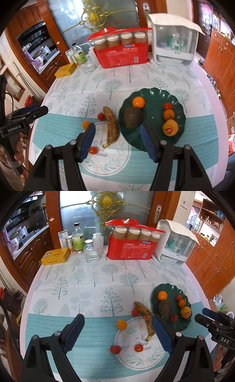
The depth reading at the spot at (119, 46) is 15.0 inches.
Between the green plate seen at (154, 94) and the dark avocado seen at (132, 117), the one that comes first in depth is the dark avocado.
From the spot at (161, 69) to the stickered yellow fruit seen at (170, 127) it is 13.4 inches.
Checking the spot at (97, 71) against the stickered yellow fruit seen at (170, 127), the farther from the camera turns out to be the spot at (97, 71).
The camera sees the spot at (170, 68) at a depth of 16.5 inches.
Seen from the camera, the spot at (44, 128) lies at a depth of 14.6 inches.
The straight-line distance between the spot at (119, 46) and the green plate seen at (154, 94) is 11.1 inches.
